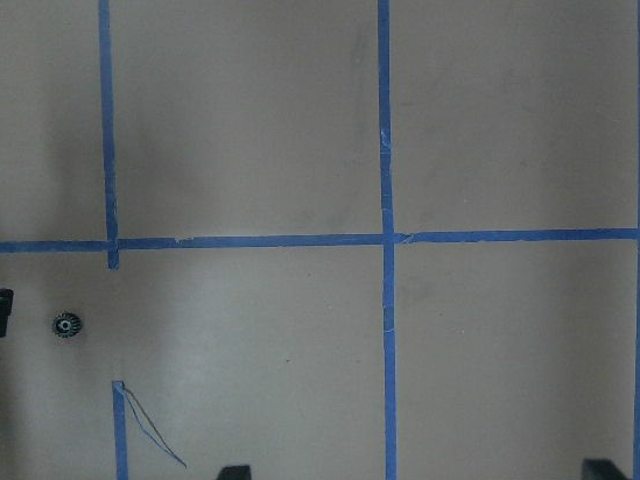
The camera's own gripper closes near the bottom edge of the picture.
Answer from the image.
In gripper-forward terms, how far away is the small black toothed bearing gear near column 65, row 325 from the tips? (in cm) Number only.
32.1
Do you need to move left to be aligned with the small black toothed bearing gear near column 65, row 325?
Yep.
